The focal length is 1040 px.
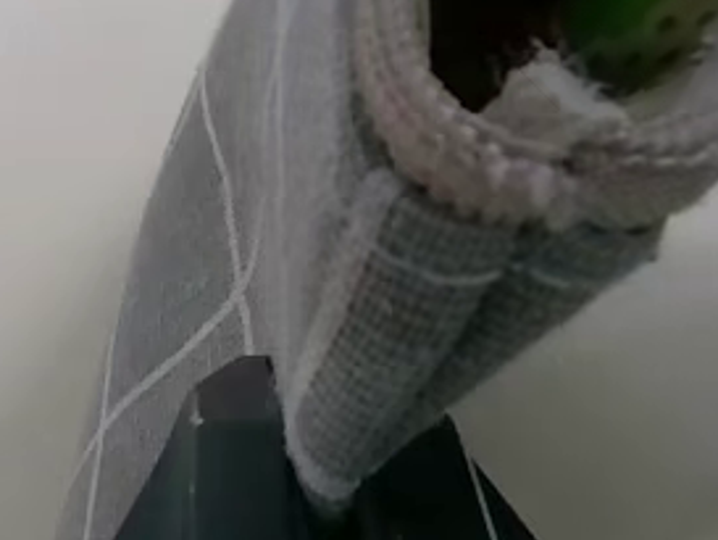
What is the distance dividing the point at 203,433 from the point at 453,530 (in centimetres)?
1.8

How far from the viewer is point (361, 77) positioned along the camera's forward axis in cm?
6.1

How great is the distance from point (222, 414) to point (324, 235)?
17 millimetres

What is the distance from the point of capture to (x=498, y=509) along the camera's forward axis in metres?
0.069

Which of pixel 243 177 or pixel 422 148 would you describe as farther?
pixel 243 177

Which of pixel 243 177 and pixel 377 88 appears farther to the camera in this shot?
pixel 243 177

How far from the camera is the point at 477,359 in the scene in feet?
0.208

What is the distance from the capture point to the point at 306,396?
66 millimetres

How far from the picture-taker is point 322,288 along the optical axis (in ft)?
0.205

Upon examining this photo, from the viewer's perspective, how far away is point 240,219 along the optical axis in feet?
0.375

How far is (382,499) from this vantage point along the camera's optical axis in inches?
2.65

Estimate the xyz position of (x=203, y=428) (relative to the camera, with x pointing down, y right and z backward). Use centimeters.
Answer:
(1.1, -1.1, -6.9)

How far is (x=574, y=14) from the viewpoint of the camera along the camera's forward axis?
81 mm

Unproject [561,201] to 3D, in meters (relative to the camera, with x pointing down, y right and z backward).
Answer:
(-0.004, 0.011, -0.058)

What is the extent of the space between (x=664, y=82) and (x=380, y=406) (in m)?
0.029
